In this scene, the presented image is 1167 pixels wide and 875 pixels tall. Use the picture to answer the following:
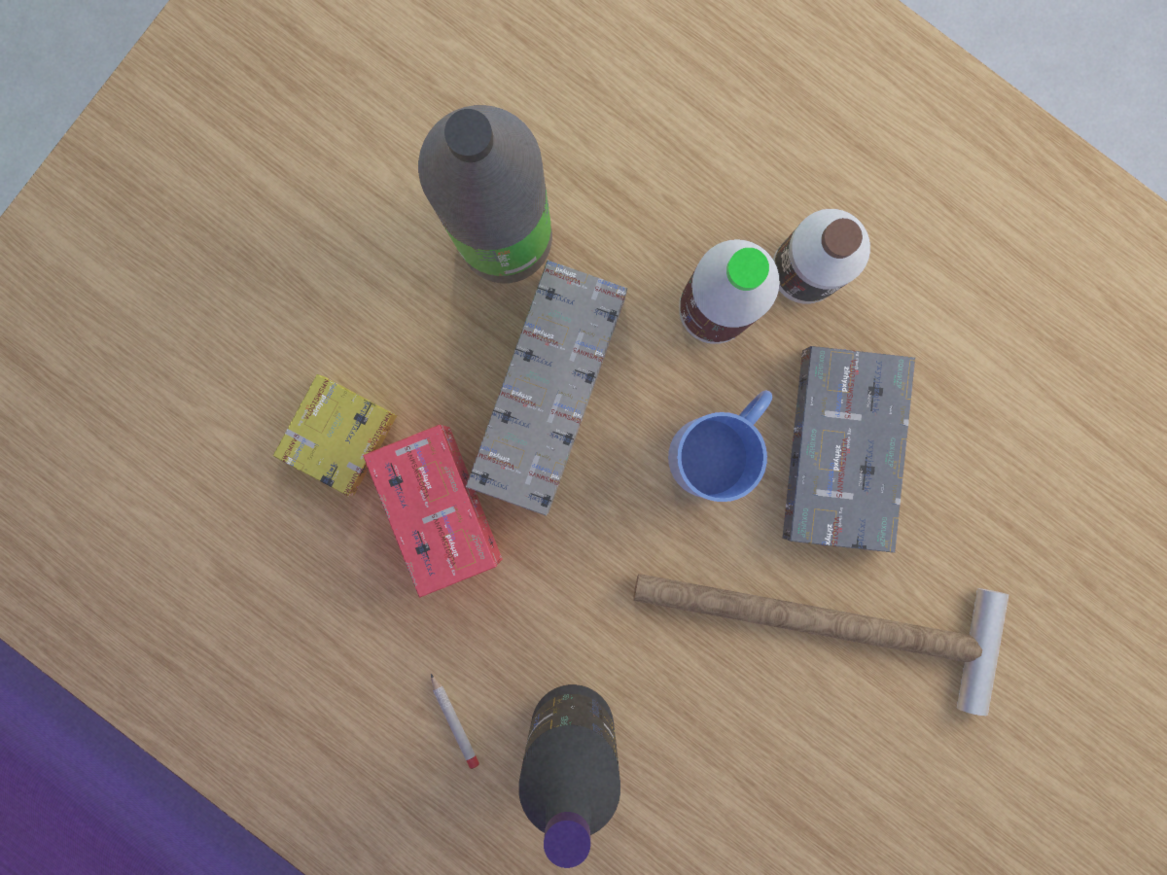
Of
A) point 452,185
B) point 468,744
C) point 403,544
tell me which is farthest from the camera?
point 468,744

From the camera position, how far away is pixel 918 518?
0.98 m

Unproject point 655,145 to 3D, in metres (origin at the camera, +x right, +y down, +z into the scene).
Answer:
(0.067, -0.271, 0.986)

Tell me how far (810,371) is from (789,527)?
0.14m

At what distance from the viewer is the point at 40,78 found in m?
1.75

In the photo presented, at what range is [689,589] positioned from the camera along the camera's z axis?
954 millimetres

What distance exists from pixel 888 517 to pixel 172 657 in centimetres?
66.1

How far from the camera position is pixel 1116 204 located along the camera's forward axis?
98.4 cm

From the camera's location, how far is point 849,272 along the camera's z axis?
2.874 ft

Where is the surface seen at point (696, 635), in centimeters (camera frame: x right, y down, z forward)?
(10.4, 18.2, 97.6)

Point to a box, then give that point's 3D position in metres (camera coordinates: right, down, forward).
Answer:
(334, 435), at (-0.224, -0.002, 0.953)

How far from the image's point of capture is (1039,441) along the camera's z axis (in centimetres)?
97.9

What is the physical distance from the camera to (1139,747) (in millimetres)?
973

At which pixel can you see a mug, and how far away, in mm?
(721, 453), 975 mm

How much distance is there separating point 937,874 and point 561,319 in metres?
0.61

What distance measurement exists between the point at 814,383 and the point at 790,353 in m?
0.05

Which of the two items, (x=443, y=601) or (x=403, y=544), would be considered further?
(x=443, y=601)

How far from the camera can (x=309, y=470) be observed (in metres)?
0.95
